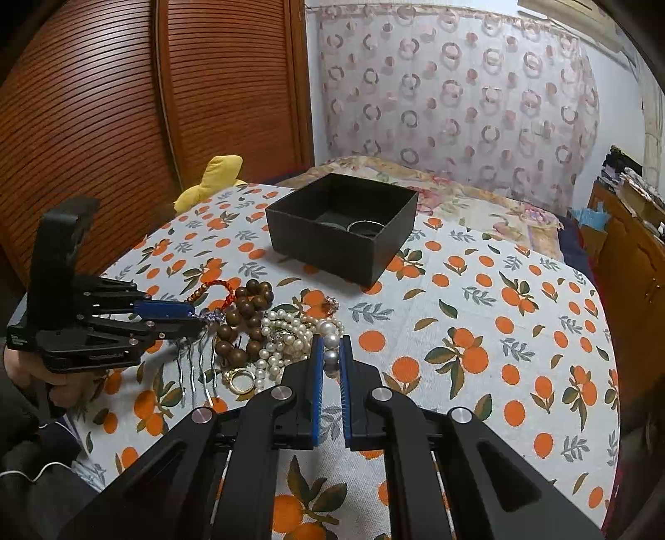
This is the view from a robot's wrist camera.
**Question:** How much further away from here is point <293, 69> than point <142, 276>? (Unit: millimeters)
**Answer:** 682 mm.

**Question:** So how far away from us is point <369, 292> in this picture? (Unit: millimeters)
**Answer:** 240 mm.

**Question:** What's the distance to point <467, 421> from the camera position? (Unit: millimeters)
**Answer:** 61 mm.

**Question:** Work out how far point <155, 370> is from the camera's viewpoint. (Unit: millimeters)
**Answer:** 178 mm.

**Question:** Need depth of point <473, 96> from the camera. (Unit: millimeters)
**Answer:** 1289 mm.

**Question:** Need depth of point <359, 484> from the camera. (Unit: millimeters)
**Answer:** 118 mm.

